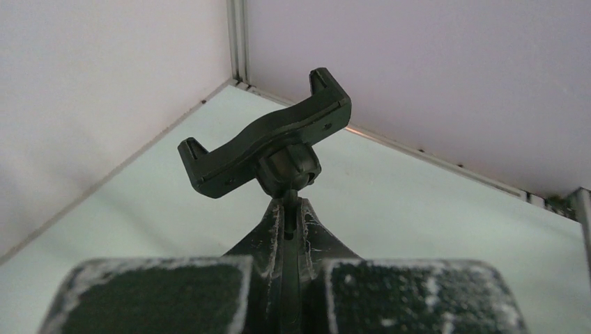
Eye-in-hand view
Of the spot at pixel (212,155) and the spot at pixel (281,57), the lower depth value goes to the spot at pixel (212,155).
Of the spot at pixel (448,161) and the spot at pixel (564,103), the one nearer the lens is the spot at pixel (564,103).
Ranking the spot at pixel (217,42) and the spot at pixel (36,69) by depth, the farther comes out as the spot at pixel (217,42).
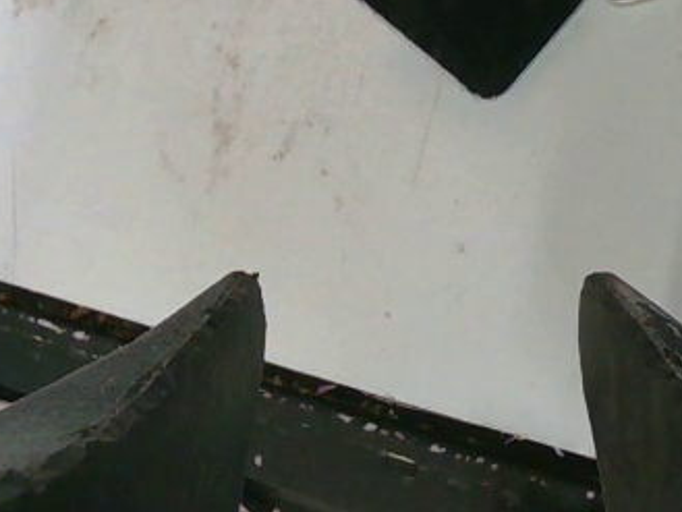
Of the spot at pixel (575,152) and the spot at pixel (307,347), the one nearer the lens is the spot at pixel (575,152).
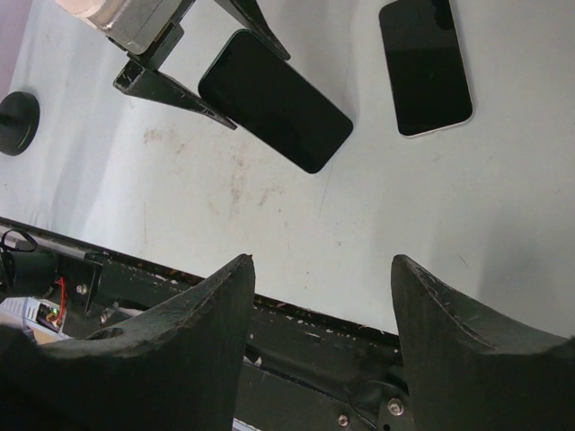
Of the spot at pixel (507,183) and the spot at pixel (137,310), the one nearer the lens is the spot at pixel (507,183).
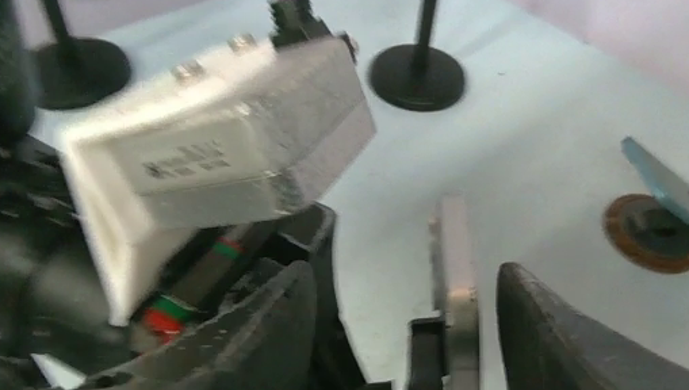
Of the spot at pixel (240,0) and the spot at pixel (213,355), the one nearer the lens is the spot at pixel (213,355).
